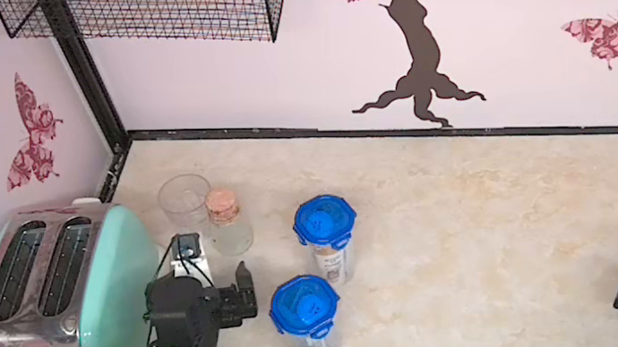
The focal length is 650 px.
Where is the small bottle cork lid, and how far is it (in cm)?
(223, 206), 99.1 cm
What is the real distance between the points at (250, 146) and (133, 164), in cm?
21.9
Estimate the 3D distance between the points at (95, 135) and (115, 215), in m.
0.39
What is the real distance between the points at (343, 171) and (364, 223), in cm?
13.5
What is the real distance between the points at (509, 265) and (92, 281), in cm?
61.3
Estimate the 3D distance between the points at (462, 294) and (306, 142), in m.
0.43
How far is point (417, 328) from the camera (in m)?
0.98
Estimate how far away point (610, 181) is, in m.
1.16
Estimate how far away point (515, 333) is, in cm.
97.7
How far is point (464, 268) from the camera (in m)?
1.06
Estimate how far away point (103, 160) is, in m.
1.25
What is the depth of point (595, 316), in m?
1.00
